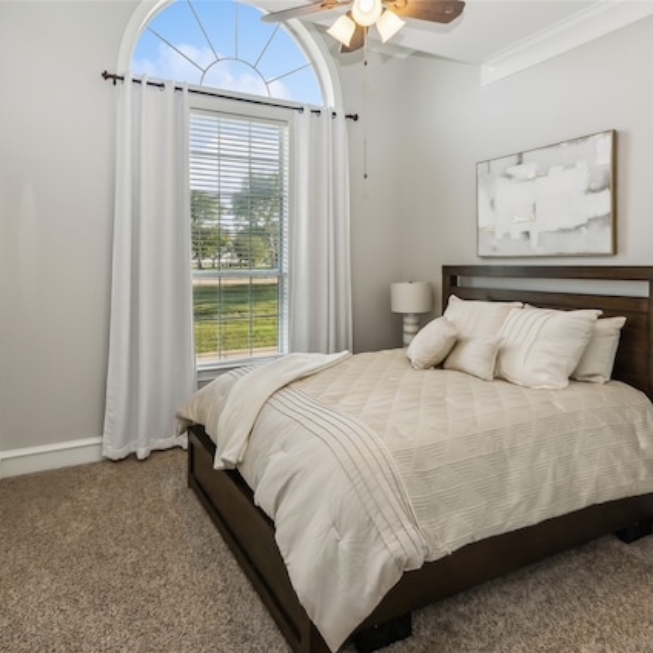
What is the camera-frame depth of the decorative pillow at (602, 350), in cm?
245.7
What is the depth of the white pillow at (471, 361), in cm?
261.1
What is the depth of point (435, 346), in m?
2.738
